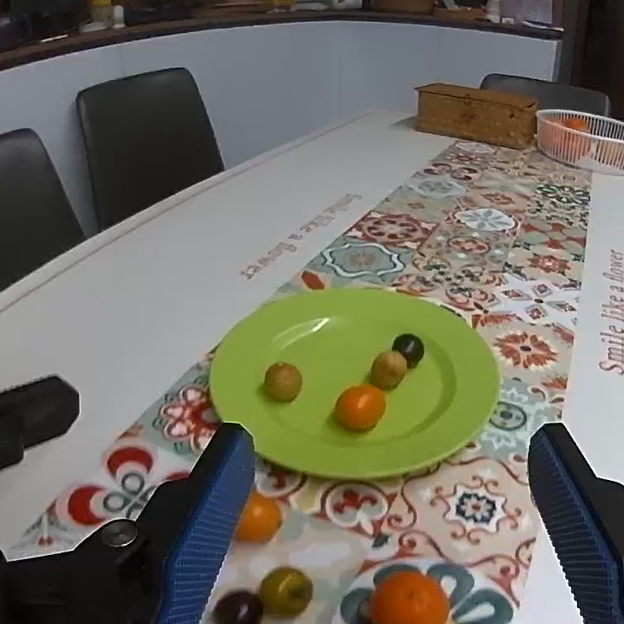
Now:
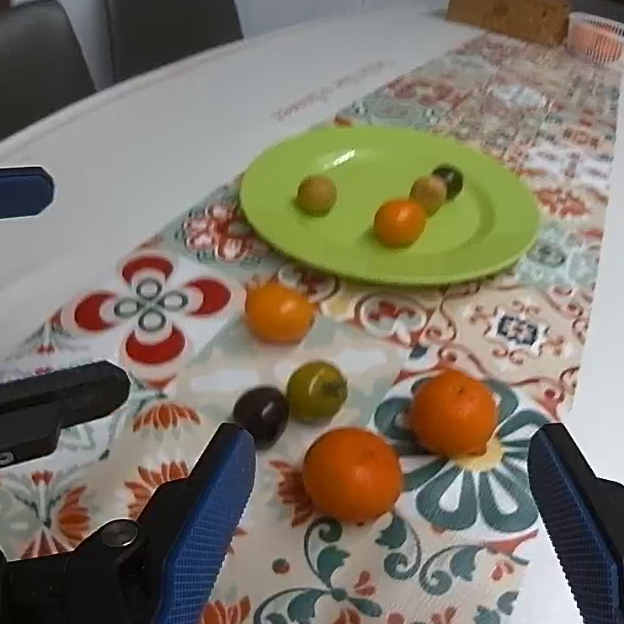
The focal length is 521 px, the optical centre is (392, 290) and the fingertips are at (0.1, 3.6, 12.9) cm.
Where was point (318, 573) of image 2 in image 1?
out of view
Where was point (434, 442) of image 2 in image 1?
out of view
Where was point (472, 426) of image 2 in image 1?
[426, 619]
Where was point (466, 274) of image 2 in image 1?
[424, 462]
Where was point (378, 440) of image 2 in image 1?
out of view
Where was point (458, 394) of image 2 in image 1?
[409, 597]
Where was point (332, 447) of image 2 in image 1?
out of view
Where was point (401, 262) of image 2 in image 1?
[362, 452]
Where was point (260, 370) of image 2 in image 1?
[236, 567]
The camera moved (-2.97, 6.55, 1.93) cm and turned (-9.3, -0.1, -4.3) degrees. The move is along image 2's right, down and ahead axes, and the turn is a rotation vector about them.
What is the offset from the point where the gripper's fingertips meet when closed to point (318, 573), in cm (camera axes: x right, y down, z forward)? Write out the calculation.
In image 1: out of view, so can't triangulate
Estimated depth ≈ 18.2 cm
Right of the camera ≈ -2.9 cm
Down from the camera ≈ 11.2 cm
From the fingertips = (right, down, depth) − fingertips = (-2.9, 11.2, 18.2) − (0.1, 3.6, 12.9) = (-3.0, 7.6, 5.3) cm
If I closed now, would that point be between the fingertips? no
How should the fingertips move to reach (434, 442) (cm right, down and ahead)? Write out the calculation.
In image 1: out of view, so can't triangulate
Estimated depth ≈ 21.9 cm
Right of the camera ≈ 1.9 cm
Down from the camera ≈ 6.6 cm
From the fingertips = (right, down, depth) − fingertips = (1.9, 6.6, 21.9) − (0.1, 3.6, 12.9) = (1.8, 3.0, 9.0) cm
If I closed now, would that point be between the fingertips? no
